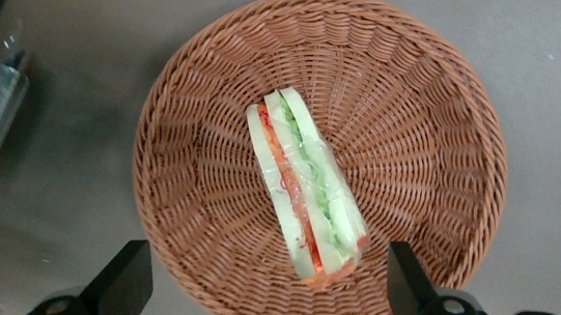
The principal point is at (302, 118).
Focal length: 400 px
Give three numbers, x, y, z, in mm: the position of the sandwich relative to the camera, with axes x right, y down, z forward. [14, 70, 256]
